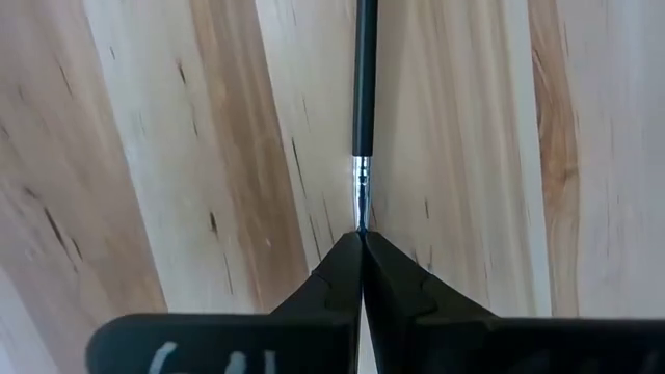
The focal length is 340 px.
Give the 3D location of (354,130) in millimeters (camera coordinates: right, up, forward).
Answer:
(6, 17, 96)

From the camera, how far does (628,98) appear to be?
0.111 m

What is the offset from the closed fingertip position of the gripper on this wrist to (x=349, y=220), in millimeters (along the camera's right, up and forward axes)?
(-6, 10, -10)

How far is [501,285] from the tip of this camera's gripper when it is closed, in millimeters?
47

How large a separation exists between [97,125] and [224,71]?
3.5cm

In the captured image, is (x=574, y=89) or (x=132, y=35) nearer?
(x=132, y=35)

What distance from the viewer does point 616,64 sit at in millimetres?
108

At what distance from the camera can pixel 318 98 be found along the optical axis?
0.310ft

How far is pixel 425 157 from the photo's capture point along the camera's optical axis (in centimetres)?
10.1

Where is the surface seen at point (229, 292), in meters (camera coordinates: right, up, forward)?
(-0.030, -0.029, 0.096)

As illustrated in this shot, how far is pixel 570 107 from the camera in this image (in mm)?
108

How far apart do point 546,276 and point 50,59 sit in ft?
0.519

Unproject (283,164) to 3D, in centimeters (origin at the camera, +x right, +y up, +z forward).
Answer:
(-1.5, 0.7, 9.5)

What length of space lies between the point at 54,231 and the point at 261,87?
6.6 centimetres

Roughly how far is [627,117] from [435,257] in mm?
80

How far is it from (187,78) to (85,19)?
0.027m

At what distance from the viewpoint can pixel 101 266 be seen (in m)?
0.090

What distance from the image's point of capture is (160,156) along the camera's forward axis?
89 millimetres

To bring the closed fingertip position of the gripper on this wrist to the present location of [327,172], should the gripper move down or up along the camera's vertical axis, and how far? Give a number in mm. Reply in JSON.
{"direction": "up", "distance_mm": 24}

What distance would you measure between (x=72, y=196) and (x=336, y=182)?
70 mm

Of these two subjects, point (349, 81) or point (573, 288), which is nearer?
point (349, 81)

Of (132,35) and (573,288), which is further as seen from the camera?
(573,288)

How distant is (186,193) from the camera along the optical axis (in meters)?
0.091

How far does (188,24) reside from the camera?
0.285 feet

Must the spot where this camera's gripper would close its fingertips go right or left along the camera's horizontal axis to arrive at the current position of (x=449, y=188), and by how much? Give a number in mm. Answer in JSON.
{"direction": "right", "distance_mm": 25}
